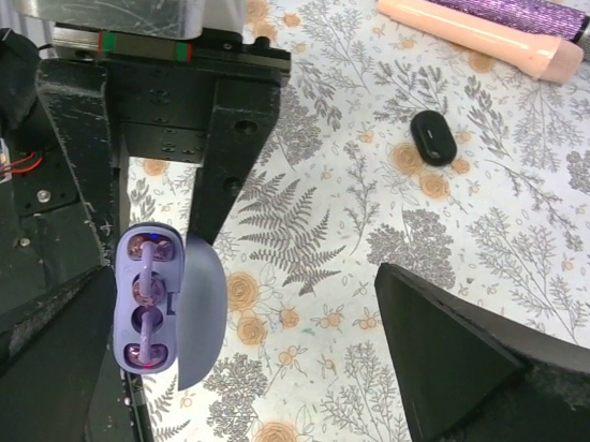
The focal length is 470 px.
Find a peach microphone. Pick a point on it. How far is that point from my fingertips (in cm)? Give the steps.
Where the fingertips would meet: pixel (245, 276), depth ≈ 14.9 cm
Peach microphone: pixel (545, 55), depth ≈ 50.2 cm
Ahead = object depth - fingertip depth = 50.2 - 14.9 = 35.3 cm
Right of the fingertips ≈ 32.6 cm
Down from the fingertips ≈ -19.7 cm
Straight-line distance = √(ahead² + right² + down²) = √(35.3² + 32.6² + (-19.7)²) = 51.9 cm
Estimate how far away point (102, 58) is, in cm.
14.9
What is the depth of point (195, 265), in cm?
17.6
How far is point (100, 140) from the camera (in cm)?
16.3
